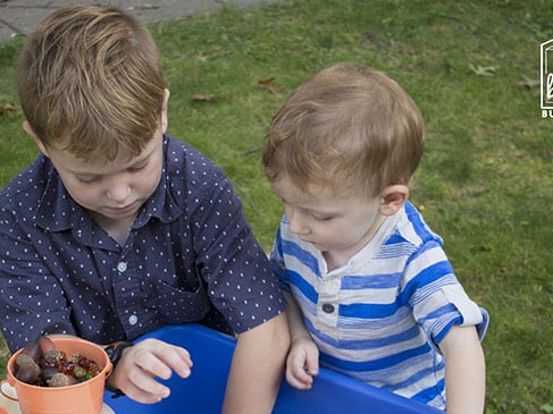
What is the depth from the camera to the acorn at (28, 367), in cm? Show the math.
Opposite edges: (27, 353), (27, 384)
Real size across the view ~ 3.6 cm
Apparent size = 384 - 353 = 31 px
Focal length ~ 920 px
Depth = focal length * real size / apparent size = 920 * 3.6 / 31 = 106.8 cm
